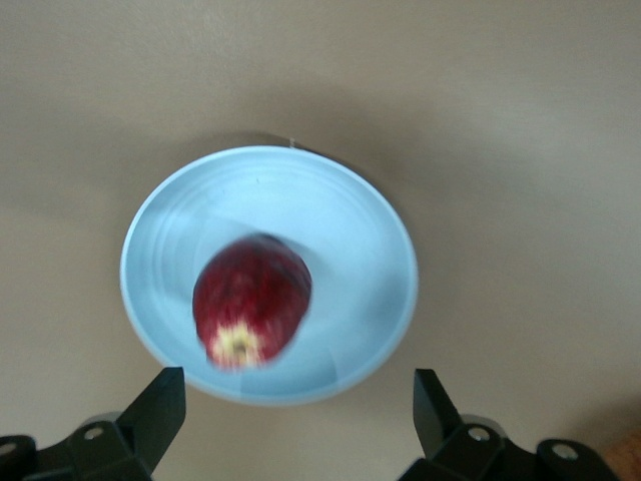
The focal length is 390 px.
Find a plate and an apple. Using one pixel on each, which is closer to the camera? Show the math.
Plate: pixel (351, 230), depth ≈ 27.3 cm
Apple: pixel (251, 302), depth ≈ 21.5 cm
Depths: 21.5 < 27.3
Answer: apple
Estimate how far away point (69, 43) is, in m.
0.22
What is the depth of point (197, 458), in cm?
37.0
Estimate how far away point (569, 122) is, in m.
0.26
